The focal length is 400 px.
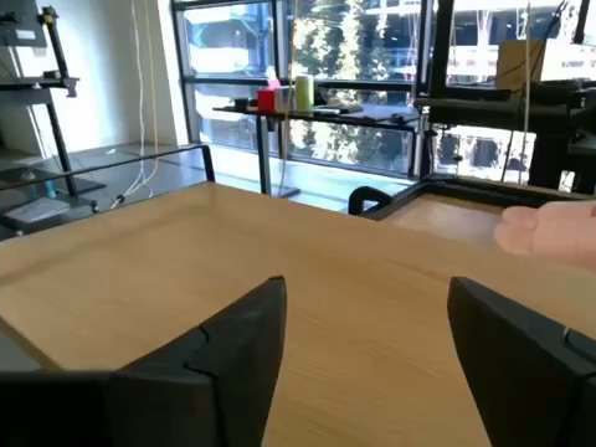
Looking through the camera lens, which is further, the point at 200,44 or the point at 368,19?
the point at 200,44

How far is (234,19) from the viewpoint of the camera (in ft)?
11.908

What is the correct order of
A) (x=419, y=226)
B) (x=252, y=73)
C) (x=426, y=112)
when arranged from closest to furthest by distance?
(x=419, y=226)
(x=426, y=112)
(x=252, y=73)

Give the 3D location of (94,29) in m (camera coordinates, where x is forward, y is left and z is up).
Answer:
(3.489, 1.686, 1.622)

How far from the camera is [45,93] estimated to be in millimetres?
2233

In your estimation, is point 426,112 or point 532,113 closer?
point 532,113

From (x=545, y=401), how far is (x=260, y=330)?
0.049 metres

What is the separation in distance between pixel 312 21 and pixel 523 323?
11.946 ft

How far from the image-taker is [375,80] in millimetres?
3115

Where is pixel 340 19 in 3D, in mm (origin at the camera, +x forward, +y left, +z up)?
(3164, -343, 1617)

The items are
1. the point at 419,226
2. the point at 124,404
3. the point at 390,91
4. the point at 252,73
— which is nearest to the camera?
the point at 124,404

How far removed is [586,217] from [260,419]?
53.7cm

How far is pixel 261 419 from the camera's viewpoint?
77mm

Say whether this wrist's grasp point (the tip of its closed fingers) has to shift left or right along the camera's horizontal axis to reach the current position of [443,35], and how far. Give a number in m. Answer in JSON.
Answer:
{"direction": "right", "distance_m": 0.348}

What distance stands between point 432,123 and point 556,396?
1.207 metres

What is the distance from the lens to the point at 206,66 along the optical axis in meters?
3.931

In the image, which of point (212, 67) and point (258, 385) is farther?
point (212, 67)

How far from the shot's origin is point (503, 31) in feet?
8.151

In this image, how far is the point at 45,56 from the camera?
87.87 inches

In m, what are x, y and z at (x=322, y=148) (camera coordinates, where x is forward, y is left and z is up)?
(3.510, -0.217, 0.654)

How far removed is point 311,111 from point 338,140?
1453 mm

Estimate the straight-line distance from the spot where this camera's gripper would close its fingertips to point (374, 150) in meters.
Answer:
3.241

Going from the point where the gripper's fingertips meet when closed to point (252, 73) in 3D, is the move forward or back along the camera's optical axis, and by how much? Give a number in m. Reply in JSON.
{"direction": "forward", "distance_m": 3.599}

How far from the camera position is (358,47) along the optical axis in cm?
315.1

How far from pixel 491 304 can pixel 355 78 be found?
3388 millimetres

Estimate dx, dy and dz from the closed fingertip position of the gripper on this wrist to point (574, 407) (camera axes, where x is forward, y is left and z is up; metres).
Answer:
(-0.055, -0.020, -0.006)

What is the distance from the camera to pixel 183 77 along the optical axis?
401.6 cm
